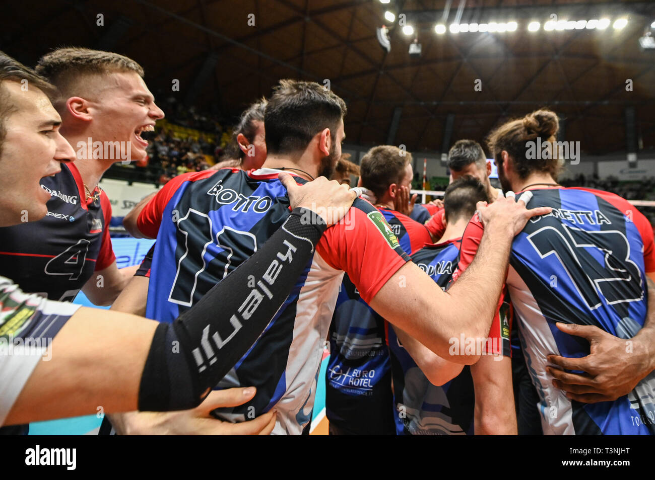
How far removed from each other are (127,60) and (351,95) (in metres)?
16.7

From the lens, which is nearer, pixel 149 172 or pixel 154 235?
pixel 154 235

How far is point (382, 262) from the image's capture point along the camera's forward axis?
1249mm

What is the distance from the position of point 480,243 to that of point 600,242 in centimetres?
61

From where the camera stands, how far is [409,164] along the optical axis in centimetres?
296

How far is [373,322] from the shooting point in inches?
91.7

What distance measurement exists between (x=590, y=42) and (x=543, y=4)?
3.51 meters

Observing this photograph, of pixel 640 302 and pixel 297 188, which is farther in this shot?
pixel 640 302

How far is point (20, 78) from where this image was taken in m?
1.15

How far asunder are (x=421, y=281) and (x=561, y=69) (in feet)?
61.3

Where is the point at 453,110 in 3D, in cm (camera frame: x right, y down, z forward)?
(671, -690, 1852)

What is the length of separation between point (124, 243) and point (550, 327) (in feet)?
15.9

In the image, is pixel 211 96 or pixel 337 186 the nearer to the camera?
pixel 337 186

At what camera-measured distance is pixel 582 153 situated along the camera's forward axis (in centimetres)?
2053

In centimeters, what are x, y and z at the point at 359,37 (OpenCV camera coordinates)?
(129, -817, 1396)

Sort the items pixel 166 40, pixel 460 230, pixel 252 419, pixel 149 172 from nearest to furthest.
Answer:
pixel 252 419, pixel 460 230, pixel 149 172, pixel 166 40

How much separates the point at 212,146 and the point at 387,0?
32.2ft

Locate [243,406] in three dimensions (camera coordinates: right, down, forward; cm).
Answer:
(-30, 60, 125)

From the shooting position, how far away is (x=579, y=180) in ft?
63.7

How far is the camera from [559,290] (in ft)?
5.45

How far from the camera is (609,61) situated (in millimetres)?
14461

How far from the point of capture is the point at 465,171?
3.77m

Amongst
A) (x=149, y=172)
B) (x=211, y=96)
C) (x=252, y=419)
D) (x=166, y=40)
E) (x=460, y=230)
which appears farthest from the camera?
(x=211, y=96)
